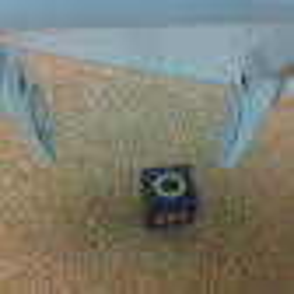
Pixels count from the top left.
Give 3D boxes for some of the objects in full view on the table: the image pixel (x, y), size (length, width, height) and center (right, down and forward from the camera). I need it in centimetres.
1. dark purple letter cube: [169, 194], [3.7, 3.6, 3.5], [1.5, 3.8, 27.2] cm

